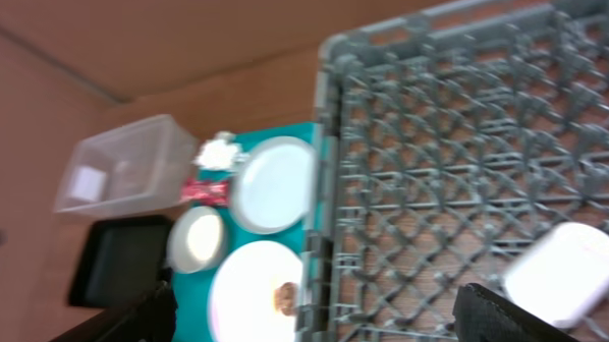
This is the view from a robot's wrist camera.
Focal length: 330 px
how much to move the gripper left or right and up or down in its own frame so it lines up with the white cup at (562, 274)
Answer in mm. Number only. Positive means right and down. 227, 135
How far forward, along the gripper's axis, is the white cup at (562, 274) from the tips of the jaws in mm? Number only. 168
